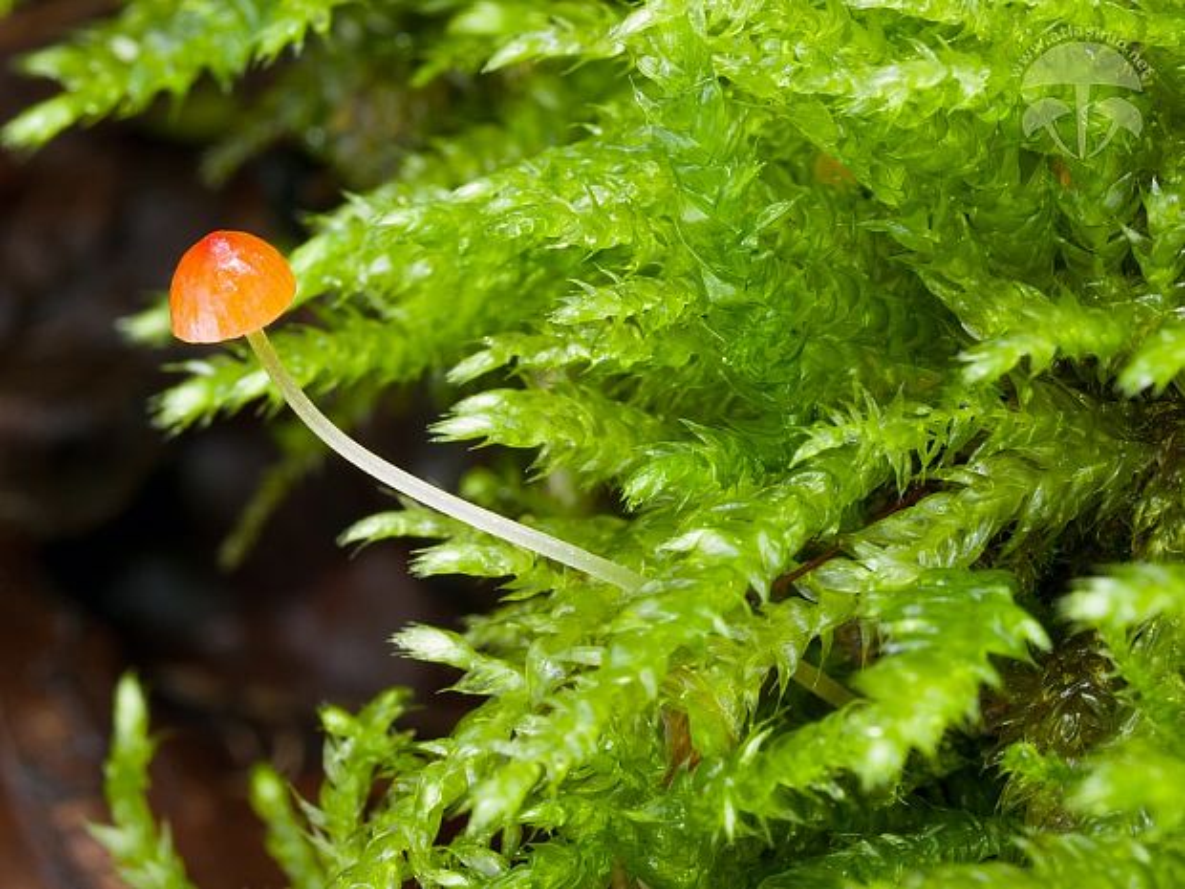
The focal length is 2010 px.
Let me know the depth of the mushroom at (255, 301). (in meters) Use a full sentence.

The mushroom at (255, 301) is at a depth of 0.100 m.

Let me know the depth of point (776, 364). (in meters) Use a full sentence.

Point (776, 364) is at a depth of 0.105 m.

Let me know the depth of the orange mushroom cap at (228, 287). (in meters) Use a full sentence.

The orange mushroom cap at (228, 287) is at a depth of 0.099 m.

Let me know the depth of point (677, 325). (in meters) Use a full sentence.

Point (677, 325) is at a depth of 0.108 m.

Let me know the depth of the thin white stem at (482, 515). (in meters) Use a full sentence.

The thin white stem at (482, 515) is at a depth of 0.102 m.

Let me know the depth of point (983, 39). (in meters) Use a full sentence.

Point (983, 39) is at a depth of 0.104 m.

